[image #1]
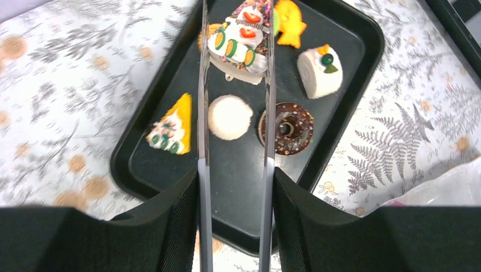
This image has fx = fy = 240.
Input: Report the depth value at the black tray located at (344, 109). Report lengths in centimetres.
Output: 32.3 centimeters.
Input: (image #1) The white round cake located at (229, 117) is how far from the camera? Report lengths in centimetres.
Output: 29.5 centimeters.
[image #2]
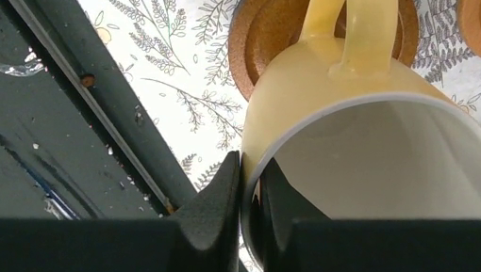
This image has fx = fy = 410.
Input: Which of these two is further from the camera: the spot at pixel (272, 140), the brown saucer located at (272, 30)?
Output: The brown saucer located at (272, 30).
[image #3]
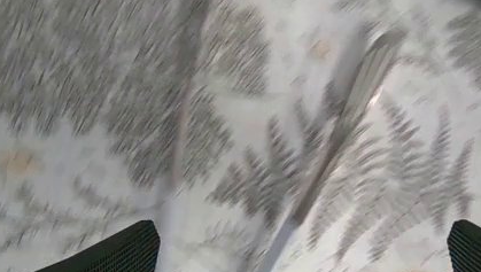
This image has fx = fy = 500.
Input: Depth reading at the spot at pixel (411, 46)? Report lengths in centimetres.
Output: 27.5 centimeters.
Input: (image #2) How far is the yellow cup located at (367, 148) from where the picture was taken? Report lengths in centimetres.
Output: 17.6 centimeters.
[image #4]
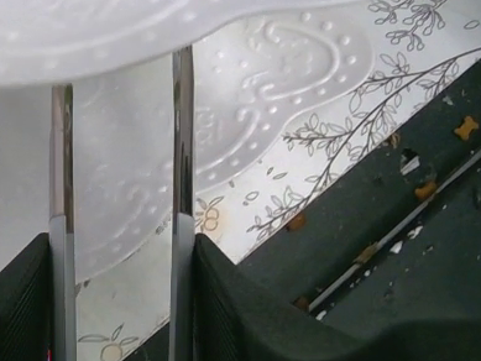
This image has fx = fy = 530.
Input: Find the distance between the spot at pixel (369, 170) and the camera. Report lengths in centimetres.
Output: 24.2 centimeters.
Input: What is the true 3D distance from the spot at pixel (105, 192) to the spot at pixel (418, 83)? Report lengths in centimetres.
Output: 13.9 centimeters.
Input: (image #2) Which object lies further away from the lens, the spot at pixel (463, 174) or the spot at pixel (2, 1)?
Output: The spot at pixel (2, 1).
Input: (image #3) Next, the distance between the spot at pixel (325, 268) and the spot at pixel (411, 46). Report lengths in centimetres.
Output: 13.6 centimeters.
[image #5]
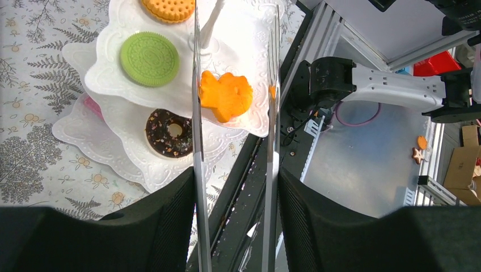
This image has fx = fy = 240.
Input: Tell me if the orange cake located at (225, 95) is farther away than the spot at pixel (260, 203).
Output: Nope.
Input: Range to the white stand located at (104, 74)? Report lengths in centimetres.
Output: 17.6 centimeters.
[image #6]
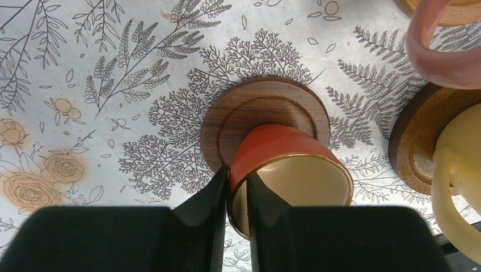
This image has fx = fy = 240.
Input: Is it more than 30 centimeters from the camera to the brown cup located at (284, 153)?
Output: Nope.
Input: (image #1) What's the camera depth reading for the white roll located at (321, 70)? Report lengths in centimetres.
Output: 28.5 centimeters.
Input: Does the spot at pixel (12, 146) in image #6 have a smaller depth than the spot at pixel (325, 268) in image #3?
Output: Yep.
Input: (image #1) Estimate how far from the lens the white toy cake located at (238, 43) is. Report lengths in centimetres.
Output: 16.5 centimeters.
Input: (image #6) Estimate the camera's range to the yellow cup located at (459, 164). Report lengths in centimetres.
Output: 14.8 centimeters.
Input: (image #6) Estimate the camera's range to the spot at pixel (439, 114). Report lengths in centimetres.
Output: 16.1 centimeters.
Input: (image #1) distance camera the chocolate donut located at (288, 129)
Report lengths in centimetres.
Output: 31.6 centimeters.
